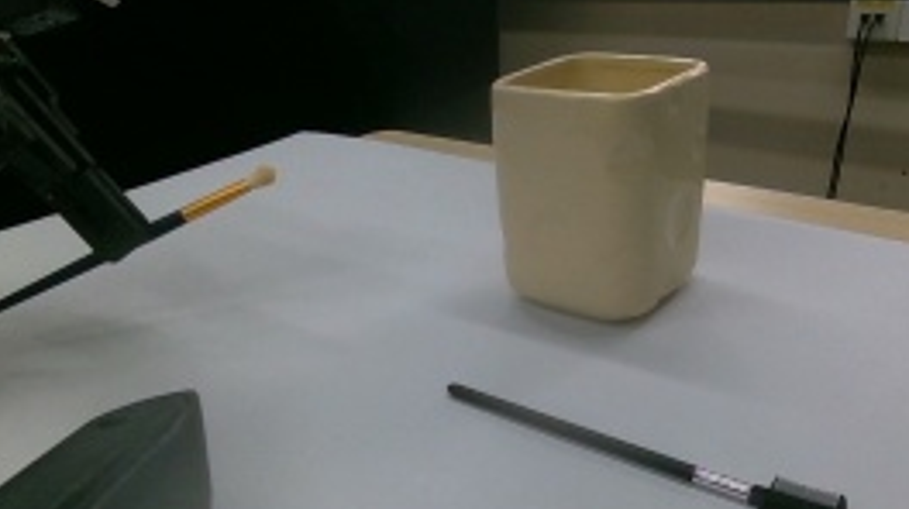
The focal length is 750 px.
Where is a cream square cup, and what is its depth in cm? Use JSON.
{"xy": [600, 115], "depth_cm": 30.6}
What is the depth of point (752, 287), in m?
0.389
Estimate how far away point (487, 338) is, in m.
0.365
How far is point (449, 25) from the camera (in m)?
1.359
